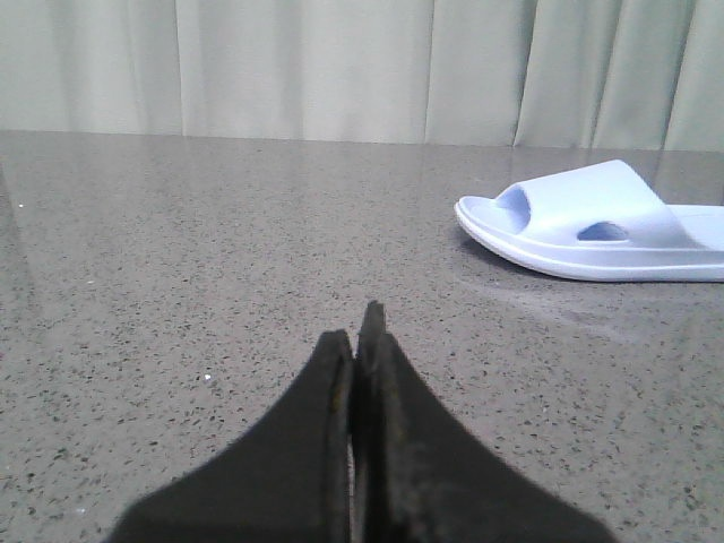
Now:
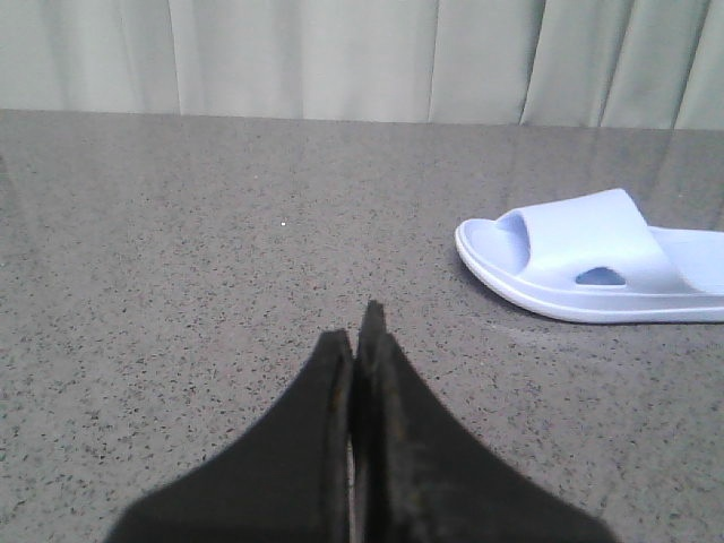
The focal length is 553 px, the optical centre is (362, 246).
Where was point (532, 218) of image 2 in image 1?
[532, 187]
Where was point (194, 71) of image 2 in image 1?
[198, 94]
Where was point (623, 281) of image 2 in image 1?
[626, 235]
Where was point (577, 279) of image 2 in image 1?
[579, 235]
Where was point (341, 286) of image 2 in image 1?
[340, 254]
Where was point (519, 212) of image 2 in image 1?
[519, 185]
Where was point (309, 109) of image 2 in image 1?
[309, 130]
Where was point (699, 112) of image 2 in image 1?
[687, 134]
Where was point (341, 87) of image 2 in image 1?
[339, 110]
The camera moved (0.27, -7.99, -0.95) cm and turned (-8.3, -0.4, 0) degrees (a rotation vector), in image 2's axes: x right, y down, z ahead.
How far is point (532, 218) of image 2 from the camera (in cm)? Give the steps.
In image 1: (532, 187)
Lens distortion: small
Without the rotation = (532, 187) rotated by (8.3, 0.4, 0) degrees = (541, 104)
Shift in y = 104 − 218 = -114 px
Pixels from centre = 104 − 246 = -142 px
Depth = (focal length × move down − pixels from centre × move ahead) / shift = (553 × (-7.99) − (-142) × (-0.95)) / (-114) = (-4418.47 − 134.9) / (-114) = -4553.37 / (-114) = 39.9 cm
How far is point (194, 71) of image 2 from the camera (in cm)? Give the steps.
In image 1: (198, 94)
Lens distortion: small
Without the rotation = (198, 94) rotated by (8.3, 0.4, 0) degrees = (194, 4)
Shift in y = 4 − 71 = -67 px
Pixels from centre = 4 − 246 = -242 px
Depth = (focal length × move down − pixels from centre × move ahead) / shift = (553 × (-7.99) − (-242) × (-0.95)) / (-67) = (-4418.47 − 229.9) / (-67) = -4648.37 / (-67) = 69.4 cm
